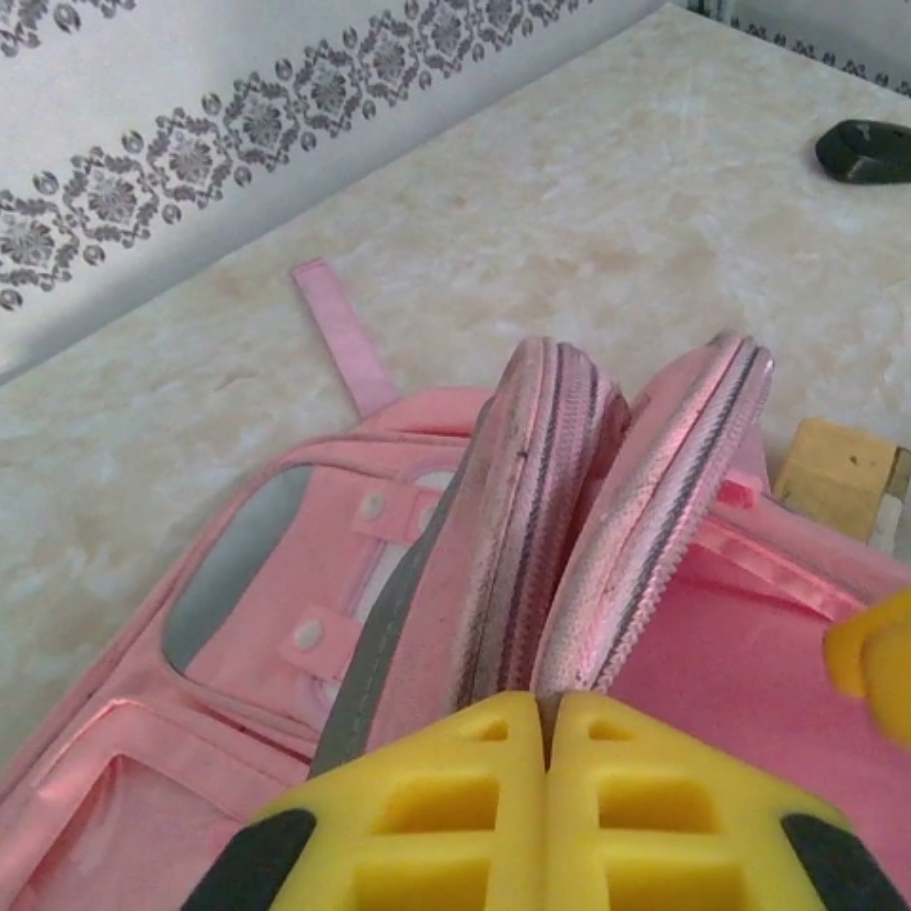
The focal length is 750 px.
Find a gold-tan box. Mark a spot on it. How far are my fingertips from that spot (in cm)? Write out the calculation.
Where the fingertips would meet: at (546, 734), depth ≈ 9.4 cm
Gold-tan box: at (837, 475), depth ≈ 38.0 cm
Ahead = object depth - fingertip depth = 38.0 - 9.4 = 28.6 cm
Right of the fingertips ≈ 15.1 cm
Down from the fingertips ≈ -2.7 cm
Straight-line distance = sqrt(ahead^2 + right^2 + down^2) = sqrt(28.6^2 + 15.1^2 + (-2.7)^2) = 32.5 cm
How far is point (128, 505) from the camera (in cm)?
44.3
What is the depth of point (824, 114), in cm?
64.4
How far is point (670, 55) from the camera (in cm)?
70.9
